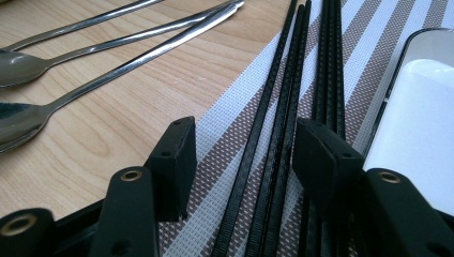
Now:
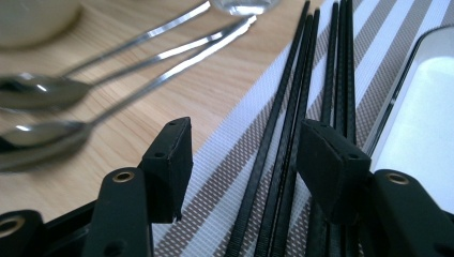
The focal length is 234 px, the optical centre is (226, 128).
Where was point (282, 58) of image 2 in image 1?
[270, 48]
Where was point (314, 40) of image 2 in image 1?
[305, 30]
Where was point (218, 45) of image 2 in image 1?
[202, 29]
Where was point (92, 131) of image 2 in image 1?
[49, 116]
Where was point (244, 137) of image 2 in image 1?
[230, 131]
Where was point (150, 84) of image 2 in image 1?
[123, 65]
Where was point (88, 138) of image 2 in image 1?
[44, 125]
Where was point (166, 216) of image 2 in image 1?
on the gripper
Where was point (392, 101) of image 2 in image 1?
[385, 99]
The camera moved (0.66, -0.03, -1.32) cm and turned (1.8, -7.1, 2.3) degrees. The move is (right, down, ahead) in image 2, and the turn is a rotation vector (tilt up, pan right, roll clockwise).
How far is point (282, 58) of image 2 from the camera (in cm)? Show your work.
Match in image 1: (270, 48)
Lens distortion: small
With the camera's turn undone = (270, 48) rotated by (-1.8, 7.1, -2.3) degrees = (297, 51)
Shift in x = 297 - 282 = 15 px
Pixels from centre = 297 - 226 = 71 px
Depth = (focal length * move right - pixels from centre * move ahead) / shift = (234 * 0.66 - 71 * (-1.32)) / 15 = (154.44 - (-93.72)) / 15 = 248.16 / 15 = 16.5 cm
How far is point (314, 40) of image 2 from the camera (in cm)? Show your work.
Match in image 1: (305, 30)
Lens distortion: small
With the camera's turn undone = (305, 30) rotated by (-1.8, 7.1, -2.3) degrees = (333, 30)
Shift in x = 333 - 314 = 19 px
Pixels from centre = 333 - 226 = 107 px
Depth = (focal length * move right - pixels from centre * move ahead) / shift = (234 * 0.66 - 107 * (-1.32)) / 19 = (154.44 - (-141.24)) / 19 = 295.68 / 19 = 15.6 cm
